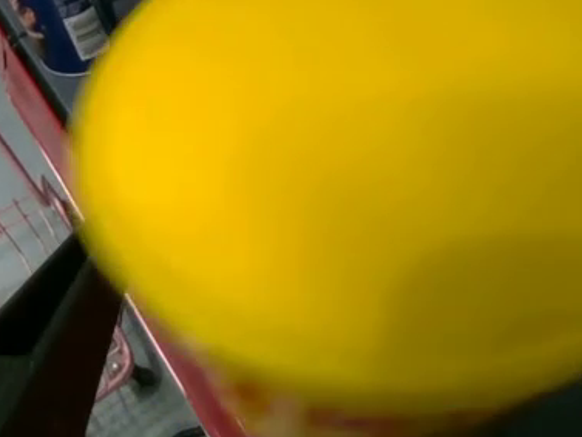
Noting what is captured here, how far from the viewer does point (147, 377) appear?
1.141m

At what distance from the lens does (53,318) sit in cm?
8.3

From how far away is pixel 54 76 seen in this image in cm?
38.1

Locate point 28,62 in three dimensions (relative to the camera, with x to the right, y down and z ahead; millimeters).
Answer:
(-207, -123, 404)

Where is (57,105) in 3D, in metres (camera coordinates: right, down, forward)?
(-0.171, -0.082, 0.374)

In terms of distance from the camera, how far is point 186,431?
1060 mm

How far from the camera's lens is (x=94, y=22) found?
0.362 metres

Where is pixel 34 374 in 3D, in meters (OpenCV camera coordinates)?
(-0.037, 0.023, 0.073)

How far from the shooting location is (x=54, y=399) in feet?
0.260

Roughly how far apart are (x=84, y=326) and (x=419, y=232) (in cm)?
6.4

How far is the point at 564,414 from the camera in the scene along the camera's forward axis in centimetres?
22.4

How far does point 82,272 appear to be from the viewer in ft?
0.301

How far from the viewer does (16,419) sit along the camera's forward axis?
0.069 meters
